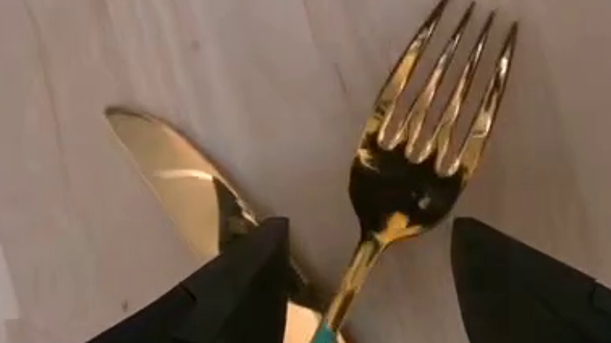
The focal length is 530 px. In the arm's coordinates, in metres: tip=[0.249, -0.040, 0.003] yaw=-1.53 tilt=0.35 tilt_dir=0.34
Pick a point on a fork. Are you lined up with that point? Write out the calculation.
Fork: pixel (403, 188)
Where the gripper would land: (381, 236)
Offset right in the picture: about 0.004 m
Offset up in the picture: about 0.010 m
Picture right, in the arm's axes = (cos(yaw), sin(yaw)) = (cos(-1.53), sin(-1.53)) = (0.041, -0.999)
Picture up, in the arm's axes = (-sin(yaw), cos(yaw)) = (0.999, 0.041)
Move = offset right * picture right + offset up * picture up = 0.004 * (0.041, -0.999) + 0.010 * (0.999, 0.041) = (0.010, -0.004) m
Target = tip + move = (0.249, -0.040) + (0.010, -0.004) = (0.259, -0.044) m
Distance to move = sqrt(0.010^2 + (-0.004)^2) = 0.011 m
Lined up (within 0.02 m)? 0.011 < 0.02, so yes
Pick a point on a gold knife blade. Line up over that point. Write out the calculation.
Gold knife blade: pixel (181, 170)
Where the gripper would land: (381, 236)
Offset right in the picture: about -0.047 m
Offset up in the picture: about 0.014 m
Picture right, in the arm's axes = (cos(yaw), sin(yaw)) = (cos(-1.53), sin(-1.53)) = (0.041, -0.999)
Picture up, in the arm's axes = (-sin(yaw), cos(yaw)) = (0.999, 0.041)
Move = offset right * picture right + offset up * picture up = -0.047 * (0.041, -0.999) + 0.014 * (0.999, 0.041) = (0.012, 0.048) m
Target = tip + move = (0.249, -0.040) + (0.012, 0.048) = (0.261, 0.008) m
Distance to move = sqrt(0.012^2 + 0.048^2) = 0.049 m
Lined up to begin with (within 0.02 m)? 0.049 >= 0.02, so no
